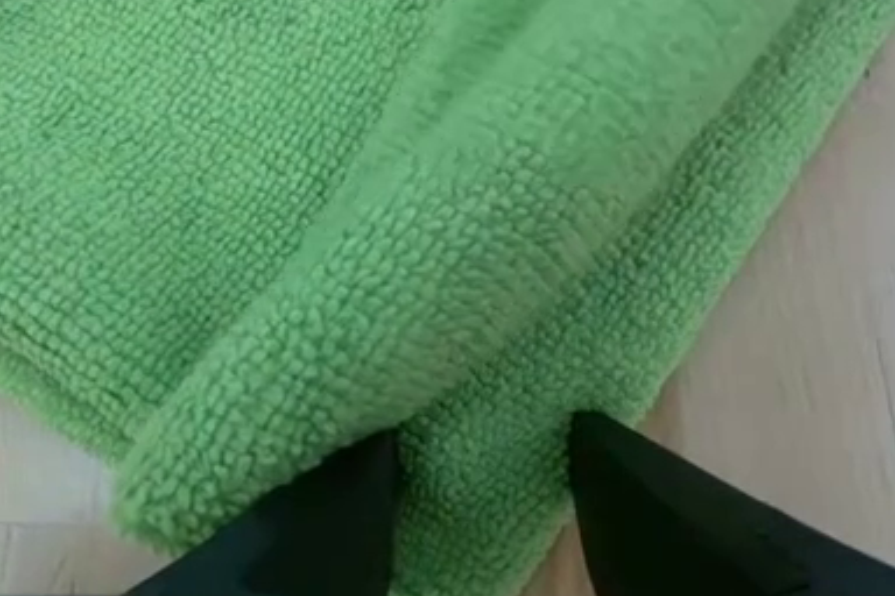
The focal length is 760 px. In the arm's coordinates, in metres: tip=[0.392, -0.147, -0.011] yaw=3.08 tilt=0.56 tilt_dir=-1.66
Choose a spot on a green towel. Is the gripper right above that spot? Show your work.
Green towel: at (469, 394)
Going straight down, the gripper lands at: (477, 449)
Error right in the picture ≈ -0.001 m
Error up in the picture ≈ 0.008 m
Picture right, in the arm's axes = (cos(yaw), sin(yaw)) = (cos(3.08), sin(3.08)) = (-0.998, 0.062)
Picture up, in the arm's axes = (-sin(yaw), cos(yaw)) = (-0.062, -0.998)
Move = error right * picture right + error up * picture up = -0.001 * (-0.998, 0.062) + 0.008 * (-0.062, -0.998) = (0.001, -0.008) m
New position = tip + move = (0.392, -0.147) + (0.001, -0.008) = (0.393, -0.155) m
Length of the move = sqrt(0.001^2 + (-0.008)^2) = 0.008 m
Lined up (within 0.02 m)? 0.008 < 0.02, so yes
